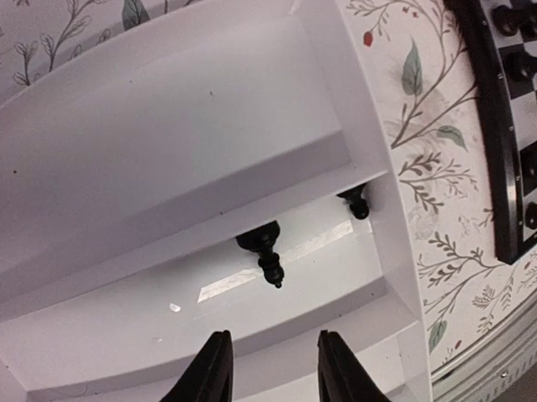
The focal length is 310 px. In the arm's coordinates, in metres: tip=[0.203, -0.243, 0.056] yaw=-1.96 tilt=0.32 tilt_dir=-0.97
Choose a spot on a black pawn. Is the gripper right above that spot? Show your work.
Black pawn: pixel (258, 240)
Going straight down, the gripper lands at: (256, 276)
Error right in the image ~ 0.001 m
Error up in the image ~ 0.022 m
Image right, in the arm's axes = (cos(yaw), sin(yaw)) = (cos(-1.96), sin(-1.96)) = (-0.379, -0.925)
Image up, in the arm's axes = (-sin(yaw), cos(yaw)) = (0.925, -0.379)
Move = error right * image right + error up * image up = 0.001 * (-0.379, -0.925) + 0.022 * (0.925, -0.379) = (0.020, -0.009) m
New position = tip + move = (0.203, -0.243) + (0.020, -0.009) = (0.223, -0.252) m
Length of the move = sqrt(0.020**2 + (-0.009)**2) = 0.022 m
Lined up (within 0.02 m)? 0.022 >= 0.02, so no
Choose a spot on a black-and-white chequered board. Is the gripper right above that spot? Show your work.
Black-and-white chequered board: pixel (533, 130)
Going straight down, the gripper lands at: (256, 276)
Error right in the image ~ 0.175 m
Error up in the image ~ 0.078 m
Image right, in the arm's axes = (cos(yaw), sin(yaw)) = (cos(-1.96), sin(-1.96)) = (-0.379, -0.925)
Image up, in the arm's axes = (-sin(yaw), cos(yaw)) = (0.925, -0.379)
Move = error right * image right + error up * image up = 0.175 * (-0.379, -0.925) + 0.078 * (0.925, -0.379) = (0.006, -0.191) m
New position = tip + move = (0.203, -0.243) + (0.006, -0.191) = (0.209, -0.434) m
Length of the move = sqrt(0.006**2 + (-0.191)**2) = 0.191 m
Lined up (within 0.02 m)? 0.191 >= 0.02, so no
